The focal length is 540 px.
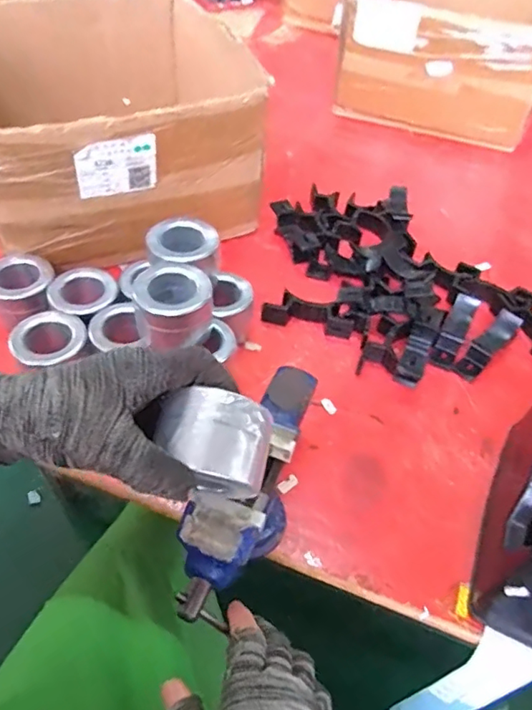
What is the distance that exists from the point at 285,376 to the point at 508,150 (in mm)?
669

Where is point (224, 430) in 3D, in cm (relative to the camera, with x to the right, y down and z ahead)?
(-2.4, 4.4, 30.8)

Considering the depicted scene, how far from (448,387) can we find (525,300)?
0.159 m

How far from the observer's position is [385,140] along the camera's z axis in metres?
0.909

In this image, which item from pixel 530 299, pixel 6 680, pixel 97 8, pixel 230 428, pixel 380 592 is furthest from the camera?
pixel 97 8

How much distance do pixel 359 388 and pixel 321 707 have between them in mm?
301

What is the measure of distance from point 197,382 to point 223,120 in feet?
1.231

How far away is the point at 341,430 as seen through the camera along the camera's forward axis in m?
0.518

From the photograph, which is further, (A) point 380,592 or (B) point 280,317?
(B) point 280,317

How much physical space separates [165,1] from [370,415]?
63.5 centimetres

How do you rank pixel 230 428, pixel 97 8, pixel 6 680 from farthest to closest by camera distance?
pixel 97 8
pixel 6 680
pixel 230 428

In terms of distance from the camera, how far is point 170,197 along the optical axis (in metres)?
0.618

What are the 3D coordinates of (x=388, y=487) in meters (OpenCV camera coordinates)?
(0.110, 0.120, 0.477)

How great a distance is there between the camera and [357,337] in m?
0.600

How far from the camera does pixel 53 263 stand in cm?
61.5

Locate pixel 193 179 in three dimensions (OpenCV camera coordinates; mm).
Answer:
(-81, -194, 618)

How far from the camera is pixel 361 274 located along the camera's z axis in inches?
25.60

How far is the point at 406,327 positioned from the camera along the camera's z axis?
0.594 metres

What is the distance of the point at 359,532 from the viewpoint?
0.449 m

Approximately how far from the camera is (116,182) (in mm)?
574

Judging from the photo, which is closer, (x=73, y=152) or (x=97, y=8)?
(x=73, y=152)

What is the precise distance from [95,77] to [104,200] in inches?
12.50
